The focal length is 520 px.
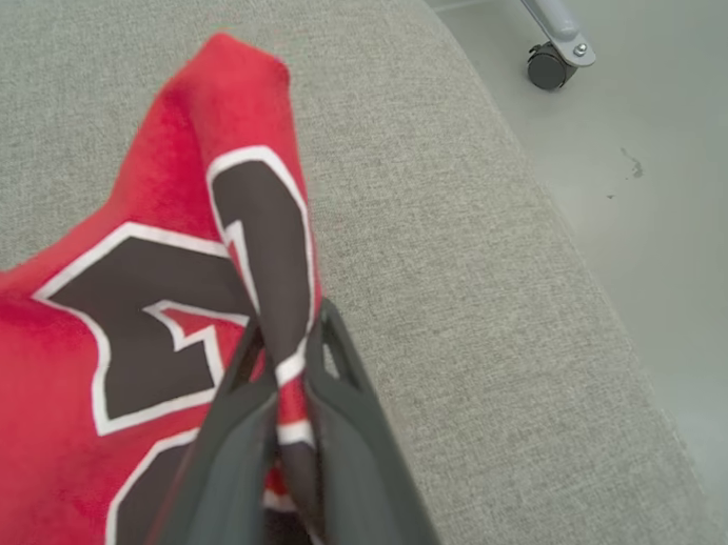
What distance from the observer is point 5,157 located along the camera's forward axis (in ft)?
0.577

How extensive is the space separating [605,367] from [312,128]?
0.445 ft

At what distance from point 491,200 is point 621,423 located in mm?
88

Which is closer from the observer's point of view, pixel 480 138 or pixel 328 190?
pixel 328 190

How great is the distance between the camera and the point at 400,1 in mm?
266

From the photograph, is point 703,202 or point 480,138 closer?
point 480,138

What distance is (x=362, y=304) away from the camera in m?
0.177

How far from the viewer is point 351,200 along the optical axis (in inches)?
7.69

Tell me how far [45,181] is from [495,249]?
16.7 centimetres

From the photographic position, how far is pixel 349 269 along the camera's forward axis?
0.182 m

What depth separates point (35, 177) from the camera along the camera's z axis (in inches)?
6.88

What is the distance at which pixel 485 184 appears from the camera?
21.4 cm

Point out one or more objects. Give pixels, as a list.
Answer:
- caster leg (549,12)

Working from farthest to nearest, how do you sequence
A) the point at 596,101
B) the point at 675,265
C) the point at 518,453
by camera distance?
the point at 596,101 → the point at 675,265 → the point at 518,453

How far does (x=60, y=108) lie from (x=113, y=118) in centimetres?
2.2

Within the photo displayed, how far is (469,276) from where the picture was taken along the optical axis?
0.192 m

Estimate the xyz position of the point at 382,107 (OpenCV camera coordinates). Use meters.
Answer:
(0.008, -0.069, 0.222)

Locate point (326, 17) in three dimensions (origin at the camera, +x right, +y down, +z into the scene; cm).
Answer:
(-1.8, -12.0, 24.4)
